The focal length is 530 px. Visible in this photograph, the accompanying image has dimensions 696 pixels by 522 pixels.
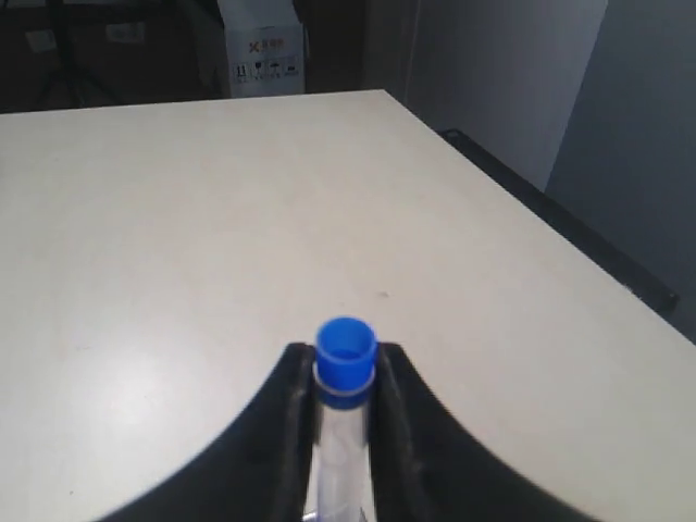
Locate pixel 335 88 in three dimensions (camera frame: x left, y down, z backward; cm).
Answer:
(3.4, -45.6, -162.9)

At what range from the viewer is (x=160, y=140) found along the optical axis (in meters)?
0.59

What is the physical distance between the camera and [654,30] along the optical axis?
0.71 meters

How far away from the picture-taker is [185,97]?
1.68m

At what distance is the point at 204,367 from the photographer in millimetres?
339

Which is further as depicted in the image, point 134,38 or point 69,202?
point 134,38

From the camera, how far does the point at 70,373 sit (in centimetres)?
32.7

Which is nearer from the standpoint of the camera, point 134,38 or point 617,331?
point 617,331

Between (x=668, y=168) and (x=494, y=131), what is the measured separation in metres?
0.40

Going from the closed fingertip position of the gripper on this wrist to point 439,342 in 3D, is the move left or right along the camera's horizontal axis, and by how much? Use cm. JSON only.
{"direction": "right", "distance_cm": 6.6}

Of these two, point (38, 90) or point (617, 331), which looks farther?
point (38, 90)

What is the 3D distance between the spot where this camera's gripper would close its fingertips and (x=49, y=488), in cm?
22.8

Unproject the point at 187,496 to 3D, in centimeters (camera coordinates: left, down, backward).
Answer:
(1.8, 3.0, -6.3)

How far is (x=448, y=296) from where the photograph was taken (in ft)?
1.36

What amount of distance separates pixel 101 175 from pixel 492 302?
0.38 m

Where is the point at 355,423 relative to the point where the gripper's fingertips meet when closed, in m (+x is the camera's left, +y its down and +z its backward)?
(-0.002, 0.006, 0.009)

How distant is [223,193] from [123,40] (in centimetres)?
126.5

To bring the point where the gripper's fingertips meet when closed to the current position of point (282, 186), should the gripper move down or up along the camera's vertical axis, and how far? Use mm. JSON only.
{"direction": "up", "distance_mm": 84}

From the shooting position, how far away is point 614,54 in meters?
0.78

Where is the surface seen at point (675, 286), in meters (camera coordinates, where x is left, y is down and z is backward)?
(-0.453, 0.066, -0.745)

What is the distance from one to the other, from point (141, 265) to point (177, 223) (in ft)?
0.20

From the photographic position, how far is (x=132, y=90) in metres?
1.61

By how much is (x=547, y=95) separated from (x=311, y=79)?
32.26 inches

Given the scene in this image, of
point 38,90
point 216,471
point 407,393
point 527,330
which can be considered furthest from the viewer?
point 38,90

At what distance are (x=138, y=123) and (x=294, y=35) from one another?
0.92 metres

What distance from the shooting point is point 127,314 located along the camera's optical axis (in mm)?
371

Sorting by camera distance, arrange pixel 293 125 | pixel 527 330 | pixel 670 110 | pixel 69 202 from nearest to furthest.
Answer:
pixel 527 330, pixel 69 202, pixel 293 125, pixel 670 110
